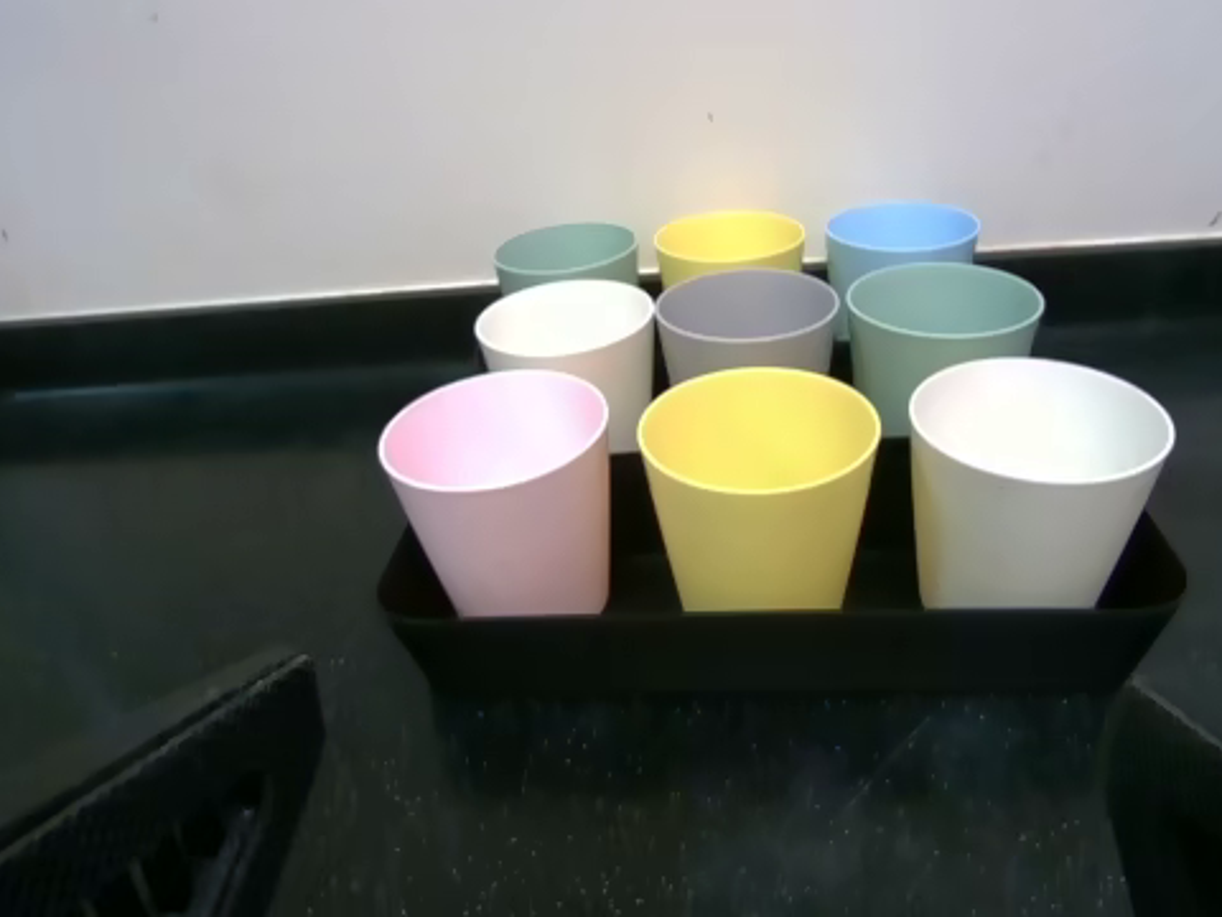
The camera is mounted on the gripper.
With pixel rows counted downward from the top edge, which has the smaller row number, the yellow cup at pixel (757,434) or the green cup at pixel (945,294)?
the green cup

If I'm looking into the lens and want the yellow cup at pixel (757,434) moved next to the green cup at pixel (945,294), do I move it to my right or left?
left

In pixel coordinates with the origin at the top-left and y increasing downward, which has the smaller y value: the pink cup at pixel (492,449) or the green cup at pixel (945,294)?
the green cup

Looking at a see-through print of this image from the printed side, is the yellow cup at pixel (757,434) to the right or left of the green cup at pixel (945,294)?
left

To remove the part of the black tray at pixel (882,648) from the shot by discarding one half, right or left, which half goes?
right

